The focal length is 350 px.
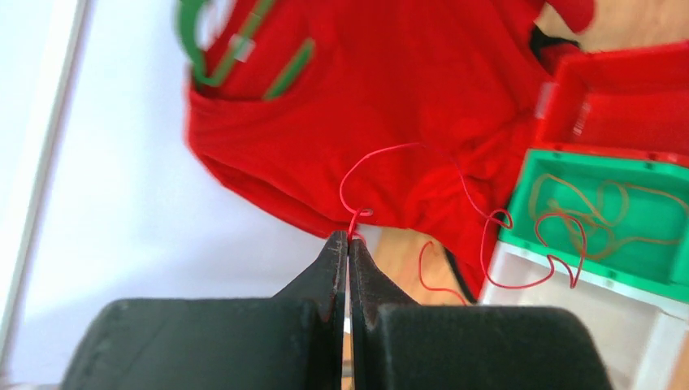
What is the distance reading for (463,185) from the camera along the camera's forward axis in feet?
1.730

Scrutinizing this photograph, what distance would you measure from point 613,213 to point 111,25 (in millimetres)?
646

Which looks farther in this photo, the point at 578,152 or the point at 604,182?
the point at 604,182

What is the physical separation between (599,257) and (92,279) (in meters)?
0.661

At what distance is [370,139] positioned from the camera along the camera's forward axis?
1.679 ft

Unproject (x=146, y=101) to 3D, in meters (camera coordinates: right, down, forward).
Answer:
(-0.268, -0.128, 0.457)

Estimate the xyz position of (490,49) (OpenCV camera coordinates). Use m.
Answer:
(0.162, -0.173, 0.404)

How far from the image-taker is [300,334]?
0.036 metres

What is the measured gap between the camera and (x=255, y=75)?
40.4cm

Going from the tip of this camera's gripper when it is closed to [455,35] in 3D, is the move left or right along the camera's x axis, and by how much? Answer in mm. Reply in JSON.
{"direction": "right", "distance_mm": 119}

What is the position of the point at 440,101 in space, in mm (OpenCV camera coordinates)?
(123, -133, 480)

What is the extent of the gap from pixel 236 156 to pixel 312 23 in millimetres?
216

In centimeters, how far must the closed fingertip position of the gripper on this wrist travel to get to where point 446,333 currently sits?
11.7

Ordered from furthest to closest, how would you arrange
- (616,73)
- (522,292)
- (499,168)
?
(499,168) → (522,292) → (616,73)

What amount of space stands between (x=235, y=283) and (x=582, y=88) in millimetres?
596

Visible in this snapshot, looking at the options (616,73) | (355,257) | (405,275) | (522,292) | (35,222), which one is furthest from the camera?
(405,275)

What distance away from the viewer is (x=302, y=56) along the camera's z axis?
15.50 inches

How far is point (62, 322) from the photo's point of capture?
47.6cm

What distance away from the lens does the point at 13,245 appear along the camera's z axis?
280 millimetres

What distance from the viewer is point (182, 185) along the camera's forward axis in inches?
20.09

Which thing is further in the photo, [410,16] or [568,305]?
[568,305]

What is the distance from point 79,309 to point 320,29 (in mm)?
494

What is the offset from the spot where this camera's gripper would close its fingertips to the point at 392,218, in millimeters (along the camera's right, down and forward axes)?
(73, 15, 452)

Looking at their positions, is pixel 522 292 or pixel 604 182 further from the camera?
pixel 522 292

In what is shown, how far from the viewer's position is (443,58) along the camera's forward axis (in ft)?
1.384

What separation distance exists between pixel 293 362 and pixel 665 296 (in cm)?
43.2

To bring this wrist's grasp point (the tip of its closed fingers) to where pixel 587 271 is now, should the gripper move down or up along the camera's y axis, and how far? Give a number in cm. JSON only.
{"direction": "down", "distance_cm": 5.8}
